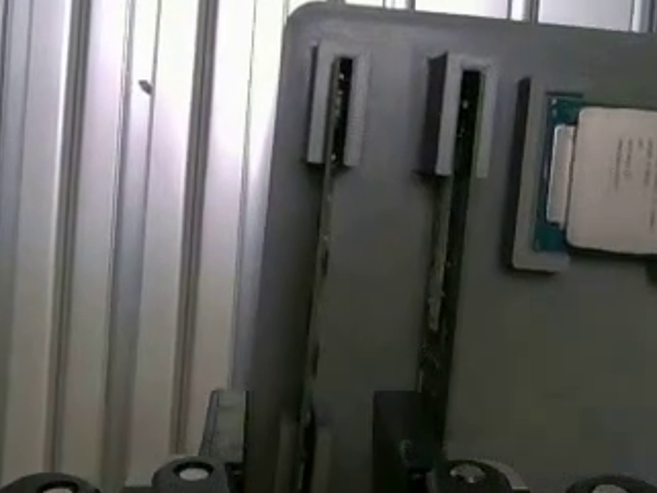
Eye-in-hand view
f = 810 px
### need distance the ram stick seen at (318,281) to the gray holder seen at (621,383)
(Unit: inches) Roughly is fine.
Straight line: 4 inches.

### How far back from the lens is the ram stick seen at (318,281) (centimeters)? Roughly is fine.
The ram stick seen at (318,281) sits about 24 centimeters away.

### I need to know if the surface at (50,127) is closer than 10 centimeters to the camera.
No.

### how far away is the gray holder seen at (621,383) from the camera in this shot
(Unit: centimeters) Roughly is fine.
Its depth is about 27 centimeters.

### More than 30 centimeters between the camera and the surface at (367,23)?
No.

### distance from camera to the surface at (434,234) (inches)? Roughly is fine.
10 inches, roughly.

